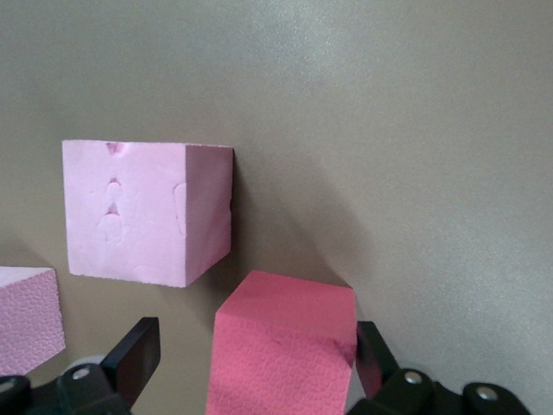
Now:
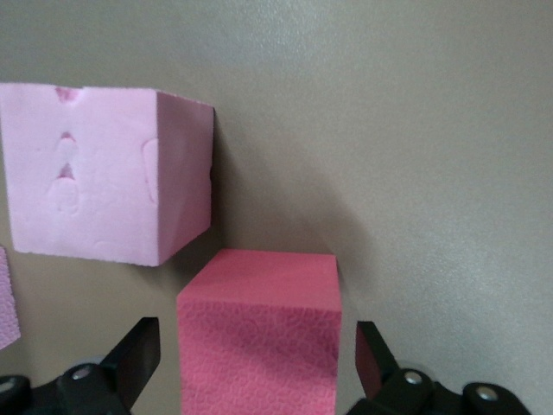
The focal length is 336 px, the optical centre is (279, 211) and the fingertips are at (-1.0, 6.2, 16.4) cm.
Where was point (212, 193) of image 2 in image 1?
[232, 223]
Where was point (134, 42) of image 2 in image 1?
[166, 95]
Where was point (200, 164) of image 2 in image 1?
[221, 199]
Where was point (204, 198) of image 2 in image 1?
[224, 228]
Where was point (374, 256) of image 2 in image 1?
[381, 266]
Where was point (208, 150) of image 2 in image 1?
[228, 186]
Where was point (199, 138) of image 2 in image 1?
[220, 177]
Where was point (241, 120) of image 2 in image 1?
[257, 159]
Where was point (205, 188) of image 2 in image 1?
[225, 219]
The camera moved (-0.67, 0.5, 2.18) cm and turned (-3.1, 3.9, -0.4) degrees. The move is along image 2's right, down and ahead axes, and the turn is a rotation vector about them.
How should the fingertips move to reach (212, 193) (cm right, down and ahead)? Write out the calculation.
Same point in image 1: (232, 223)
Lens distortion: small
With the camera's turn undone = (232, 223) rotated by (3.1, -3.9, 0.4) degrees = (208, 204)
Disparity in y = 204 - 193 = 11 px
Pixels from centre = 204 - 211 = -7 px
Depth = (focal length * move down - pixels from centre * move ahead) / disparity = (336 * 0.5 - (-7) * 2.18) / 11 = (168 - (-15.26)) / 11 = 183.26 / 11 = 16.7 cm
Right of the camera = (x - centre x) * depth / focal length = (212 - 279) * 16.7 / 336 = -3.3 cm
Down from the camera = (y - centre y) * depth / focal length = (193 - 211) * 16.7 / 336 = -0.9 cm
From the fingertips = (right, down, depth) - fingertips = (-3.3, -0.9, 16.7) - (-1.0, 6.2, 16.4) = (-2.3, -7.1, 0.3) cm
Between the fingers? no
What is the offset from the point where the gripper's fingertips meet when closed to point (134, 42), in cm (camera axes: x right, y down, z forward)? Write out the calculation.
Same point in image 1: (166, 95)
Lens distortion: small
With the camera's turn undone = (166, 95) rotated by (3.1, -3.9, 0.4) degrees = (138, 70)
Disparity in y = 70 - 42 = 28 px
Pixels from centre = 70 - 211 = -141 px
Depth = (focal length * move down - pixels from centre * move ahead) / disparity = (336 * 0.5 - (-141) * 2.18) / 28 = (168 - (-307.38)) / 28 = 475.38 / 28 = 17.0 cm
Right of the camera = (x - centre x) * depth / focal length = (134 - 279) * 17.0 / 336 = -7.3 cm
Down from the camera = (y - centre y) * depth / focal length = (42 - 211) * 17.0 / 336 = -8.6 cm
From the fingertips = (right, down, depth) - fingertips = (-7.3, -8.6, 17.0) - (-1.0, 6.2, 16.4) = (-6.3, -14.8, 0.6) cm
Between the fingers? no
